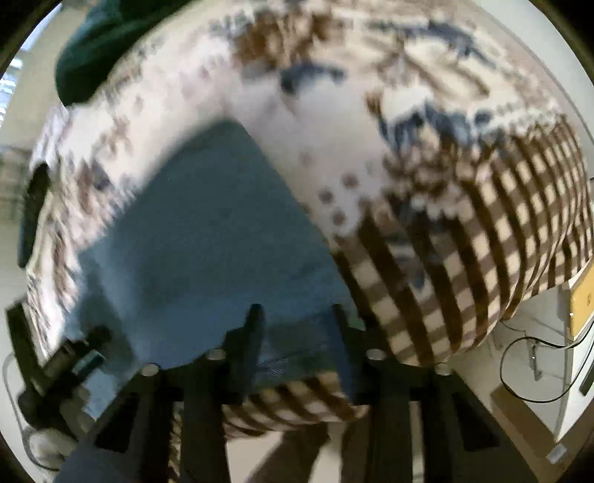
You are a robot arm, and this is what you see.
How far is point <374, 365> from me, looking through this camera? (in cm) Approx. 6.6 cm.
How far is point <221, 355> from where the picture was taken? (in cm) Approx. 7.2 cm.
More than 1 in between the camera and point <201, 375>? Yep.
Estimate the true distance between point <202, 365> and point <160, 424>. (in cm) Approx. 2.7 cm.
